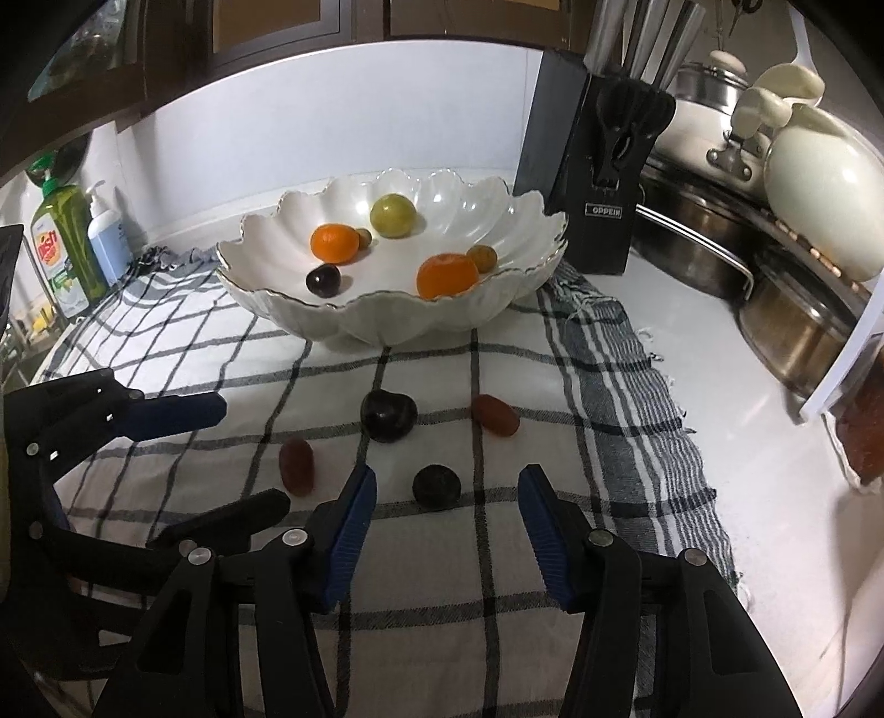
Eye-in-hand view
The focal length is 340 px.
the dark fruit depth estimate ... 15.0 cm.
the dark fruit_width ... 2.2 cm.
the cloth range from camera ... 13.4 cm.
